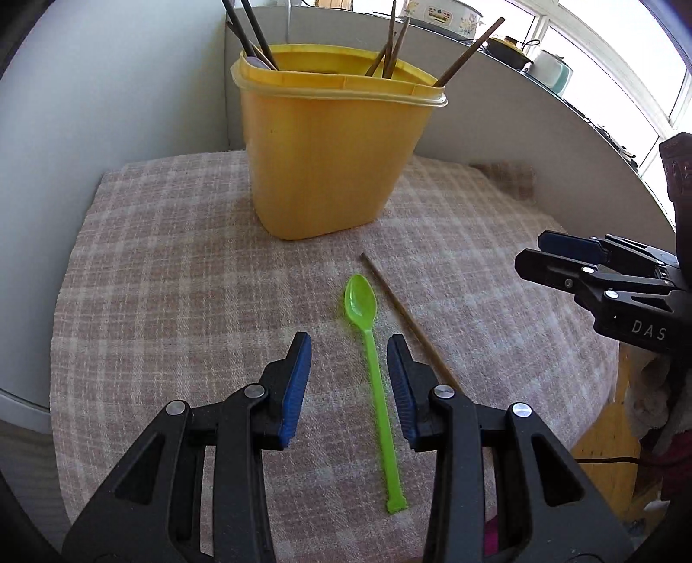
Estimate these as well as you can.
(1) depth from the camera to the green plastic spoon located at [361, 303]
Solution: approx. 193 millimetres
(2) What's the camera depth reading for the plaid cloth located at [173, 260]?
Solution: approx. 187 millimetres
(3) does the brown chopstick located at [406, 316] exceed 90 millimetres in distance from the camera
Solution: yes
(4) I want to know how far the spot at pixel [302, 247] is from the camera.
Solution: approx. 219 millimetres
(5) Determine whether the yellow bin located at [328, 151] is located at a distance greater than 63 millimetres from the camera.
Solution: yes
